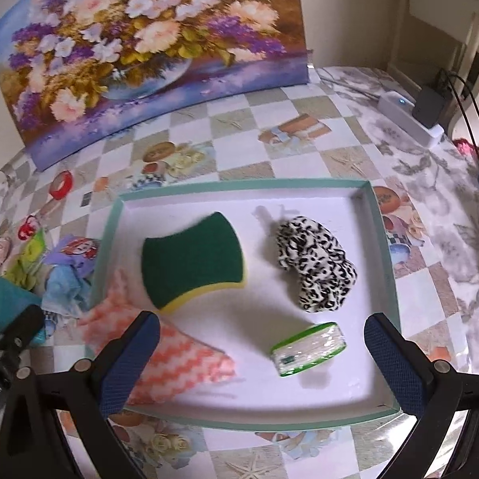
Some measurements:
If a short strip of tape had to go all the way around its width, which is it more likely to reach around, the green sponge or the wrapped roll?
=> the wrapped roll
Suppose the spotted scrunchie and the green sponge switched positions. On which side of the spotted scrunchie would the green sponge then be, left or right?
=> right
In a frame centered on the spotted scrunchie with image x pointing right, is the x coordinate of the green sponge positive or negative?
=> negative
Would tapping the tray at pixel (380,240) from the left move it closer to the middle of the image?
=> no
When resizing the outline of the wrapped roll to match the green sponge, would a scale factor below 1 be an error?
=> yes
